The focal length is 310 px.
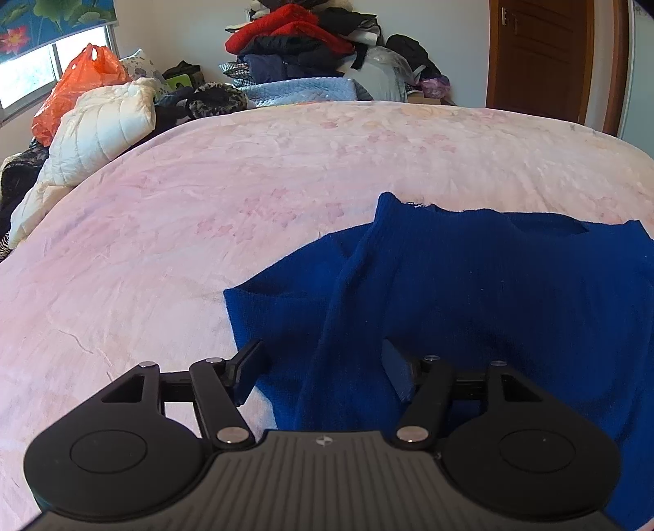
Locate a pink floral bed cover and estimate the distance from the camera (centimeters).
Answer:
(204, 196), 32.8 centimeters

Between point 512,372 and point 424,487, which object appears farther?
point 512,372

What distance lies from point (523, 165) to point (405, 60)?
1.611m

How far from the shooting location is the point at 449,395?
3.13 inches

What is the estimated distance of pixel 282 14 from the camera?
1160mm

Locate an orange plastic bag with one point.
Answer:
(77, 85)

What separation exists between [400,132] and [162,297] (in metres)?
0.390

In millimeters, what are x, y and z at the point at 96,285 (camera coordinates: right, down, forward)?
(-225, 13, 242)

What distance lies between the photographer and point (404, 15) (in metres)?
1.524

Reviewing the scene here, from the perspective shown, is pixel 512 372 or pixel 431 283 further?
pixel 431 283

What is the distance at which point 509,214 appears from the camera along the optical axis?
247 mm

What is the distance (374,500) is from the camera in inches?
1.59

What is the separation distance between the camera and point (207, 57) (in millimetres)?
1992

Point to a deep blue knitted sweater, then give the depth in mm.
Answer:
(469, 278), 184 mm

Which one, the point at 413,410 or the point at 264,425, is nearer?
the point at 413,410

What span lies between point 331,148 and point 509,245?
27.0 centimetres

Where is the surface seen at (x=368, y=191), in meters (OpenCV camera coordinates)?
(0.046, -0.082, 0.301)

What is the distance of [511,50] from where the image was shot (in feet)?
4.744

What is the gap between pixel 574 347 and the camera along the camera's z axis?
0.142 metres

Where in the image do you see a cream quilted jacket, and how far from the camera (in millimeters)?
(97,126), 484 millimeters

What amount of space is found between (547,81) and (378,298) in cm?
257.2

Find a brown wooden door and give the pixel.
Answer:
(539, 61)
